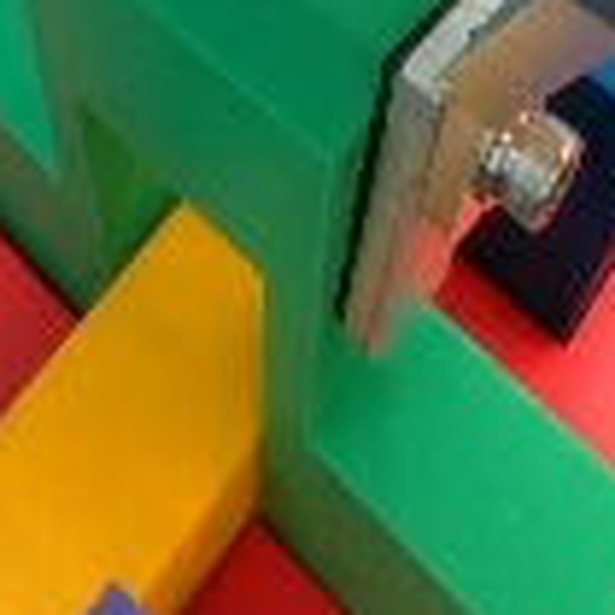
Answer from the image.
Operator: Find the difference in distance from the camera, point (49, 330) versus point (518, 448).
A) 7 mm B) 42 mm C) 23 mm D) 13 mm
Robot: B)
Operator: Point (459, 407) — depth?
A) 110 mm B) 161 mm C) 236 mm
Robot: B)
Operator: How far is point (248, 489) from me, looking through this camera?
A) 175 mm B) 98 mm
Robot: A)
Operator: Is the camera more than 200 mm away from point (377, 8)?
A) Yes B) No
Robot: B)
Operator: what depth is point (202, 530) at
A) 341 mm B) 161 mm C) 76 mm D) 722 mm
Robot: B)
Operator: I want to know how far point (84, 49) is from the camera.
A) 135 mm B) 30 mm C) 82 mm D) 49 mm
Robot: A)
